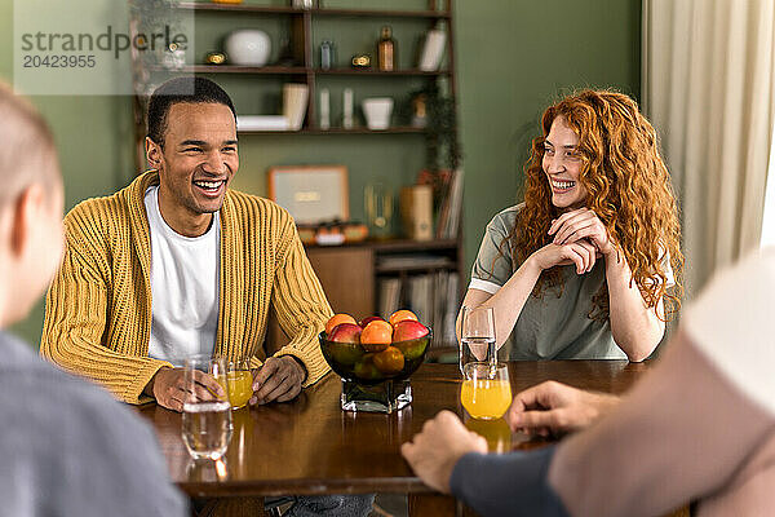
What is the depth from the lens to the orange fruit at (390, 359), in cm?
157.3
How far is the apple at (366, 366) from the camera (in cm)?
159.2
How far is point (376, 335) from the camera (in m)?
1.575
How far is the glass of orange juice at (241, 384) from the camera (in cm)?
165.6
